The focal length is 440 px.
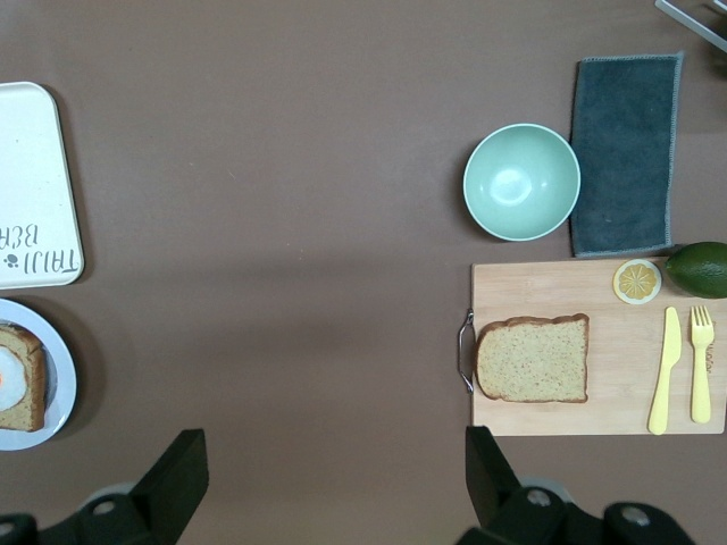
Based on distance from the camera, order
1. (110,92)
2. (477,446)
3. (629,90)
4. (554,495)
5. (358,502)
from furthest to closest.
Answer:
(358,502) > (110,92) > (629,90) > (477,446) > (554,495)

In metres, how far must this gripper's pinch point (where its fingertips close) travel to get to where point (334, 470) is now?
0.52

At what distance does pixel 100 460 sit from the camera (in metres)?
0.65

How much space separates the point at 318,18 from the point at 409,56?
12.1cm

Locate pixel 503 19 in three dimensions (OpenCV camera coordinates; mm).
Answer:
(166, -308, 526)

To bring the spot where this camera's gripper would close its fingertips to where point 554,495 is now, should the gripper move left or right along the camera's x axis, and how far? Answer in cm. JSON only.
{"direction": "right", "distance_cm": 5.6}

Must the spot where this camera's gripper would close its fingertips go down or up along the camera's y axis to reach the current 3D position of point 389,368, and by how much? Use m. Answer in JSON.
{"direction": "down", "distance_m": 0.069}

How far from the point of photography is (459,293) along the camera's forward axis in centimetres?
58.1

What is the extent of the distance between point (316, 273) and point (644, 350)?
442 millimetres

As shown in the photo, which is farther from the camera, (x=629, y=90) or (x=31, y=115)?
(x=31, y=115)

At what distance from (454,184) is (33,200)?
0.57m

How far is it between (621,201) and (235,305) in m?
0.52

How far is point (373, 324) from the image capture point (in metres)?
0.59

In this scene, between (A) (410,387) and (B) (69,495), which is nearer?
(A) (410,387)

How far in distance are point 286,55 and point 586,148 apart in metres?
0.39

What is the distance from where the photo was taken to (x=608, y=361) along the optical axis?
0.57 meters

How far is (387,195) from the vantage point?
22.30 inches

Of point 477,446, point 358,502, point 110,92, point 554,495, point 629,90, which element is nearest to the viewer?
point 554,495

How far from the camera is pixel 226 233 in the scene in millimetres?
585

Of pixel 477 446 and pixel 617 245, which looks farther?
pixel 617 245

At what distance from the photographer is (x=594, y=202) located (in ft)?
1.81

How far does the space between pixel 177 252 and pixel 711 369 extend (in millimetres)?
721

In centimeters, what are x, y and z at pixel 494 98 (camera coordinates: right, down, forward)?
(15.9, -21.8, 54.1)

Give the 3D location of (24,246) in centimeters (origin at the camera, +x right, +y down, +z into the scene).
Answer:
(-47.2, -3.8, 60.2)

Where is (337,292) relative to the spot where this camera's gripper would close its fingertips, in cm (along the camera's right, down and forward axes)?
(-2.7, -3.6, 42.5)

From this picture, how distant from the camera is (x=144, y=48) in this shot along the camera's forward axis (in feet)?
1.82

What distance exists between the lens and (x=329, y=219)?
1.886 feet
